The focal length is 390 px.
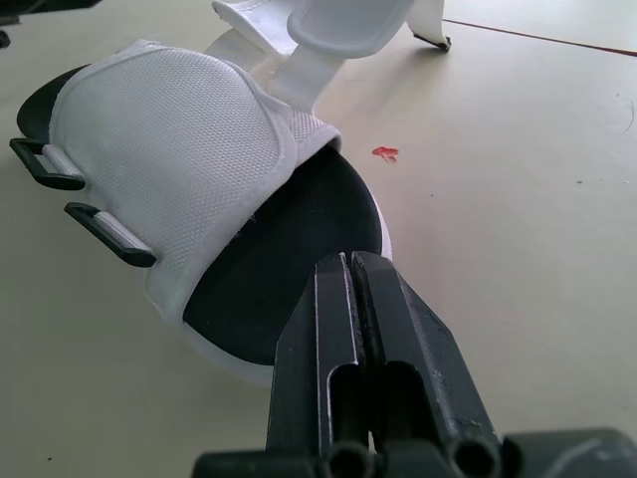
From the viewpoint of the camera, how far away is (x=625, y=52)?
0.20m

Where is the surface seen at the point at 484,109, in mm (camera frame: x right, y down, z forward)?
(81, -65, 188)

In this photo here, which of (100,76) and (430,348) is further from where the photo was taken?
(100,76)

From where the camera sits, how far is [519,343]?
11.9 cm

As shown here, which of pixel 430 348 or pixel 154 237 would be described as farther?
pixel 154 237

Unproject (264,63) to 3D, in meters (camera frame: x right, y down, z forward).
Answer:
(-0.021, -0.070, 0.153)

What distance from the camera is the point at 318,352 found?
0.06 m

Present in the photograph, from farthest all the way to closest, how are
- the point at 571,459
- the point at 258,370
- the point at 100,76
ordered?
the point at 100,76 > the point at 258,370 > the point at 571,459

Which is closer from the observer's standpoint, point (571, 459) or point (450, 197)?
point (571, 459)

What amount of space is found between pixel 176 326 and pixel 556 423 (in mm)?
112

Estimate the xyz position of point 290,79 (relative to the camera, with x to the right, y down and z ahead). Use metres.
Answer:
(-0.011, -0.060, 0.144)

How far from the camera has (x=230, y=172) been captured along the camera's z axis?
11.7 centimetres

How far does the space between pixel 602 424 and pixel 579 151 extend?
0.365 ft

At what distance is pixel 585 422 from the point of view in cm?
10.5

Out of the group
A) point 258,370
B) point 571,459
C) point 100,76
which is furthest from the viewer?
point 100,76

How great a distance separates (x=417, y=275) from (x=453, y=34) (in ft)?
0.56

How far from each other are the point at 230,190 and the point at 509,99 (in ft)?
0.50

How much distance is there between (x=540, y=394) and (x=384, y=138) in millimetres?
123

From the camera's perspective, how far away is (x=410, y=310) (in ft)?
0.22

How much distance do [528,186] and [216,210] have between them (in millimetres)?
123

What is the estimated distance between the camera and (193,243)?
0.11 meters

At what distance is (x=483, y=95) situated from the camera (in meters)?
0.19

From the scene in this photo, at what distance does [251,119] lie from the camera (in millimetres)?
128
